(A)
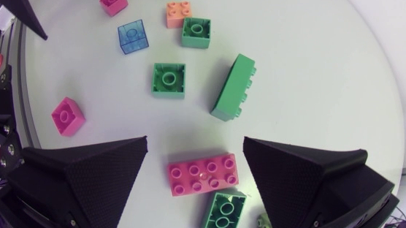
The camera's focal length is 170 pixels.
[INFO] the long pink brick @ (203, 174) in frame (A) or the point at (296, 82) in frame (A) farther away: The point at (296, 82) in frame (A).
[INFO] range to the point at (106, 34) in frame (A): 17.8cm.
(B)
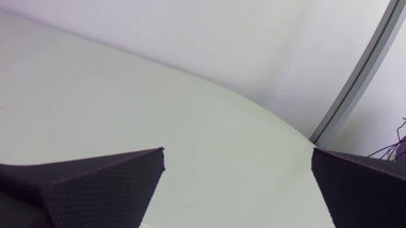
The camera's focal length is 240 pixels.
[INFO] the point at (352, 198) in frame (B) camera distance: 7.1cm.
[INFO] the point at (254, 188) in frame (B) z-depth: 47.5cm.
